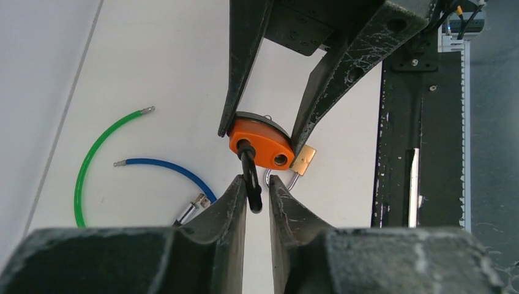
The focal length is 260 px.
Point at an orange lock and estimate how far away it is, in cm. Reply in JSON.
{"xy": [269, 142], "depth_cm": 16.5}
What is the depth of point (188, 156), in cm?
52.4
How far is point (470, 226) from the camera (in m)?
0.375
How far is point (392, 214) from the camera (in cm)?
40.6
